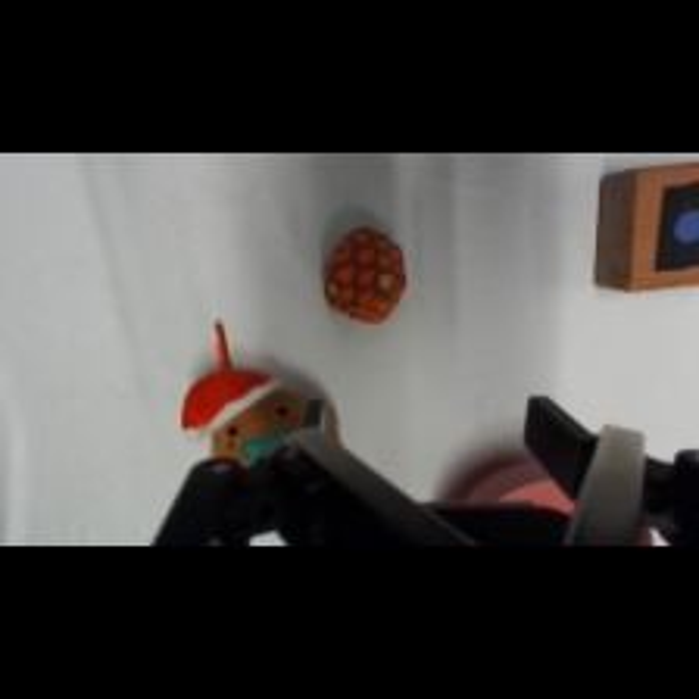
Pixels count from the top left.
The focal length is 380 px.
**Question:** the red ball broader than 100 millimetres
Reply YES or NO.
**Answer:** NO

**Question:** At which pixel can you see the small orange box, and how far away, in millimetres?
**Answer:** 647,229, 277 millimetres

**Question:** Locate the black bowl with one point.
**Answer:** This image doesn't seem to have a black bowl in it.

